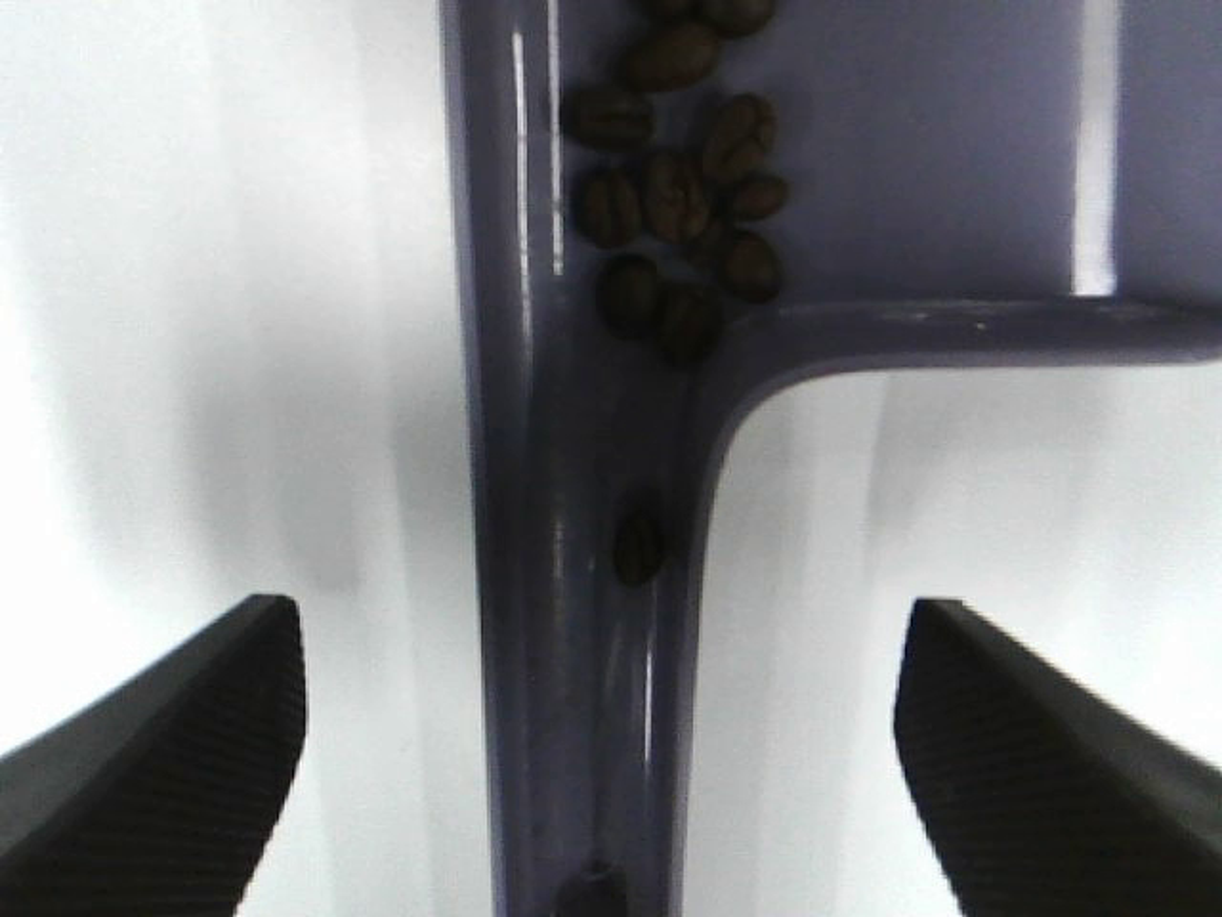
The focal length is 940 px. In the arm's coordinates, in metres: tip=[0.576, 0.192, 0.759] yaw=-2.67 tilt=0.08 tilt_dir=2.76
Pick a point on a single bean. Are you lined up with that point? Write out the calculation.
Single bean: at (640, 545)
Where the gripper would land: (587, 470)
Offset right in the image ≈ 0.010 m
Offset up in the image ≈ -0.014 m
Image right, in the arm's axes = (cos(yaw), sin(yaw)) = (cos(-2.67), sin(-2.67)) = (-0.891, -0.454)
Image up, in the arm's axes = (-sin(yaw), cos(yaw)) = (0.454, -0.891)
Move = offset right × image right + offset up × image up = 0.010 × (-0.891, -0.454) + (-0.014) × (0.454, -0.891) = (-0.015, 0.008) m
Goal = tip + move = (0.576, 0.192) + (-0.015, 0.008) = (0.561, 0.200) m
Length of the move = √((-0.015)² + 0.008²) = 0.017 m
Lined up (within 0.02 m)? 0.017 < 0.02, so yes
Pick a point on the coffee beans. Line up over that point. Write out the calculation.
Coffee beans: at (680, 182)
Where the gripper would land: (587, 470)
Offset right in the image ≈ 0.015 m
Offset up in the image ≈ 0.051 m
Image right, in the arm's axes = (cos(yaw), sin(yaw)) = (cos(-2.67), sin(-2.67)) = (-0.891, -0.454)
Image up, in the arm's axes = (-sin(yaw), cos(yaw)) = (0.454, -0.891)
Move = offset right × image right + offset up × image up = 0.015 × (-0.891, -0.454) + 0.051 × (0.454, -0.891) = (0.010, -0.052) m
Goal = tip + move = (0.576, 0.192) + (0.010, -0.052) = (0.586, 0.140) m
Length of the move = √(0.010² + (-0.052)²) = 0.053 m
Already lined up (within 0.02 m)? 0.053 ≥ 0.02, so no
